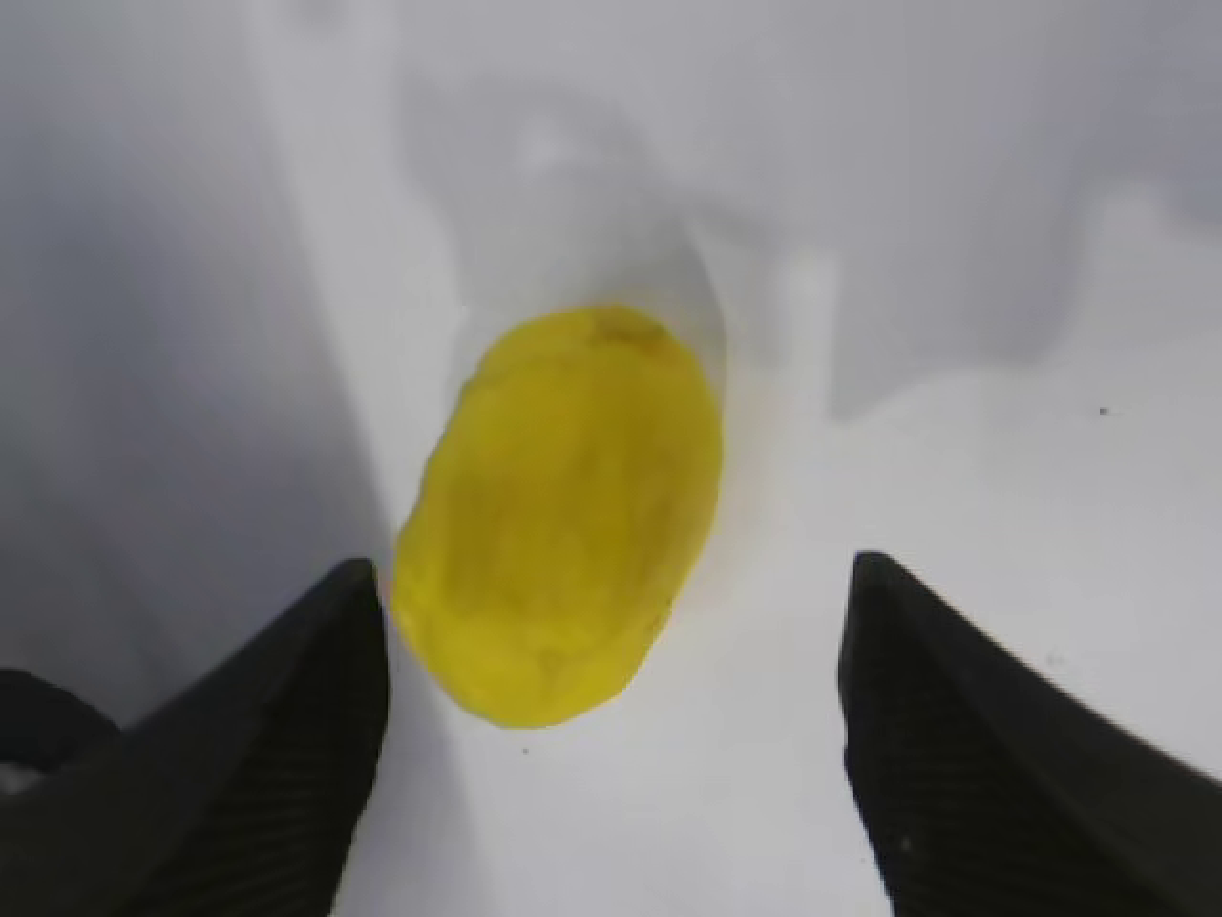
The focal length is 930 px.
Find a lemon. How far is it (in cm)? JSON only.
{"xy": [554, 533], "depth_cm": 13.6}
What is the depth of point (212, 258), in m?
0.200
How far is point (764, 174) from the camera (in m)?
0.156
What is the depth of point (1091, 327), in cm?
14.4
